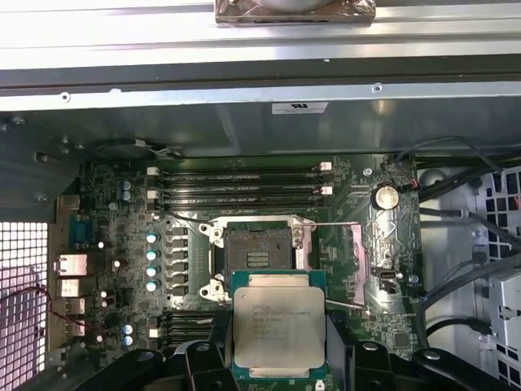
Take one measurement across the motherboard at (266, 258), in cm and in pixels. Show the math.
True size ≈ 29.8 cm
Edges: (60, 263), (420, 255)
Size in pixels = √((420 − 60)² + (263 − 255)²) = 360 px
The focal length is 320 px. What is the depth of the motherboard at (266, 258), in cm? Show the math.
Depth = focal length × true size ÷ size in pixels = 320 × 29.8 ÷ 360 = 26.5 cm
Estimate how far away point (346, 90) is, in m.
0.140
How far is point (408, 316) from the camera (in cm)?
27.6
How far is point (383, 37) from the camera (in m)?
0.322
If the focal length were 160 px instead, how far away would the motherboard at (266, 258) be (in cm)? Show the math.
Depth = focal length × true size ÷ size in pixels = 160 × 29.8 ÷ 360 = 13.2 cm
